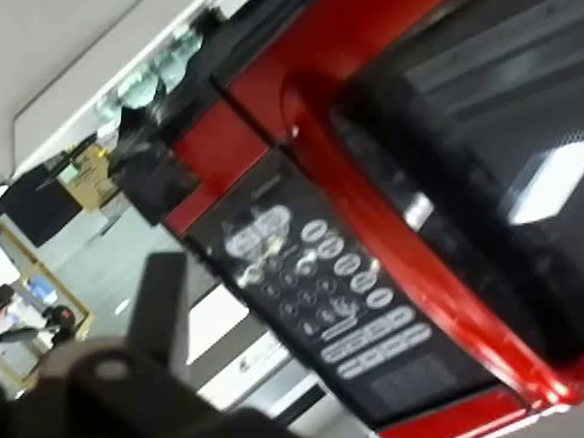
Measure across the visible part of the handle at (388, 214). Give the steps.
True span ≈ 20.7 cm
Edge pixels: (283, 87), (545, 405)
Span in pixels = sqrt((545 - 283)^2 + (405 - 87)^2) = 412 px
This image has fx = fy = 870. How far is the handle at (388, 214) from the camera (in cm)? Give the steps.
Distance from the camera = focal length * true span / span in pixels = 870 * 20.7 / 412 = 43.7 cm
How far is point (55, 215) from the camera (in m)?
3.528
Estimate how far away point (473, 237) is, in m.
0.440
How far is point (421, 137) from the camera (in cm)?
42.0
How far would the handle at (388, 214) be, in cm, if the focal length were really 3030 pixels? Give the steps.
Distance from the camera = focal length * true span / span in pixels = 3030 * 20.7 / 412 = 152.2 cm
